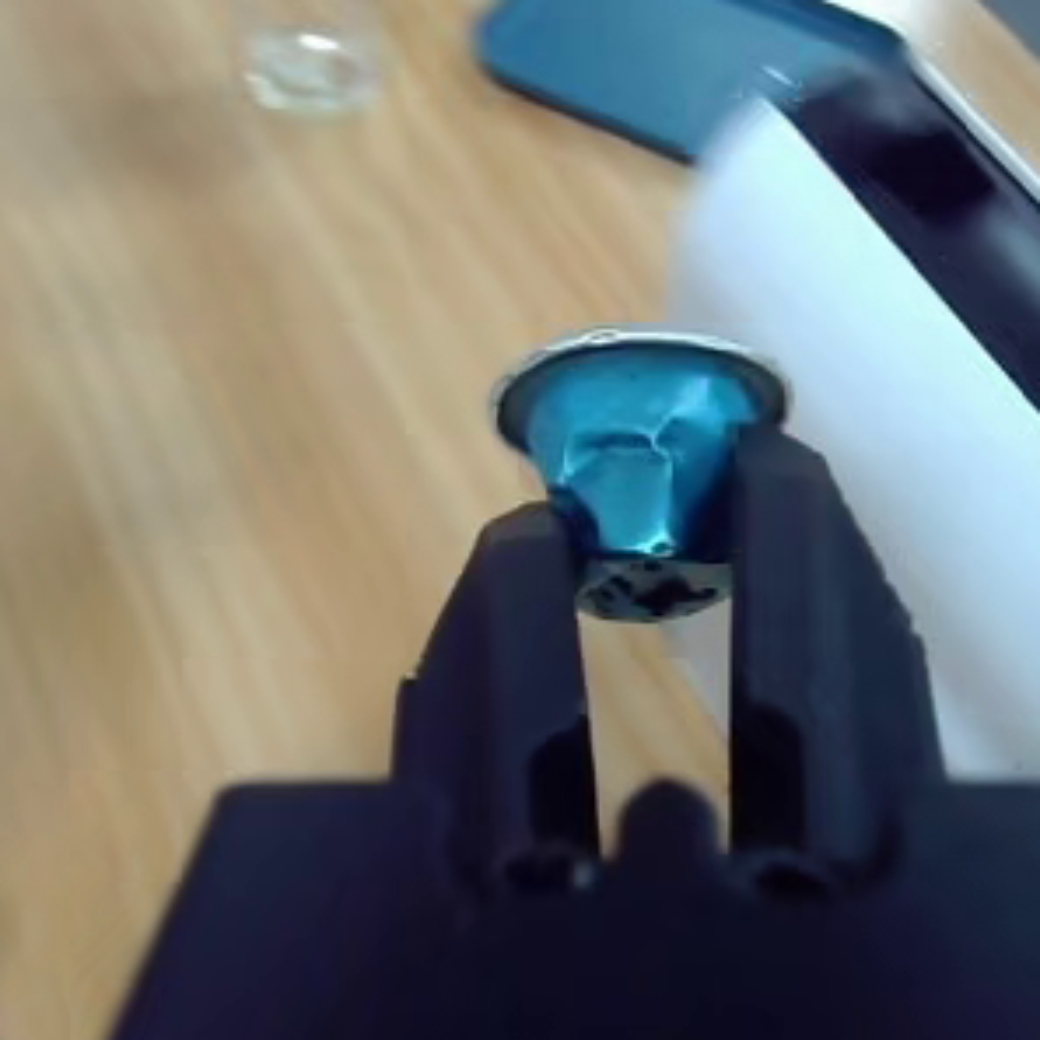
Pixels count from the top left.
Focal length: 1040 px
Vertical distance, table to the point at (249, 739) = 0.000 m
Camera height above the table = 0.397 m
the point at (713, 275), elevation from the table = 0.179 m
